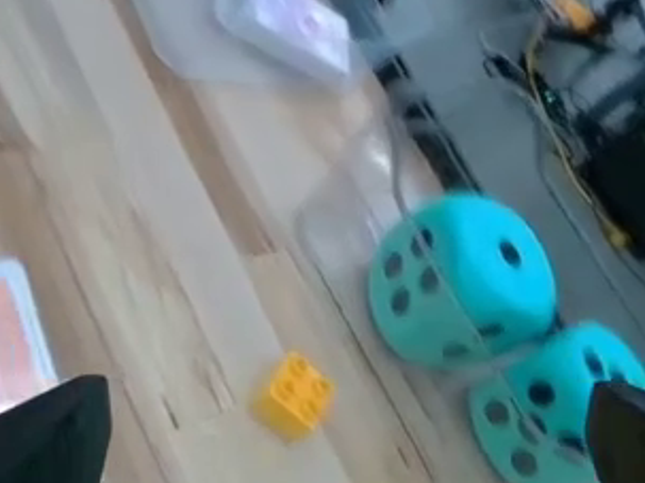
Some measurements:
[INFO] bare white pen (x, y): Not in this picture.
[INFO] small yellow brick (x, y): 294,392
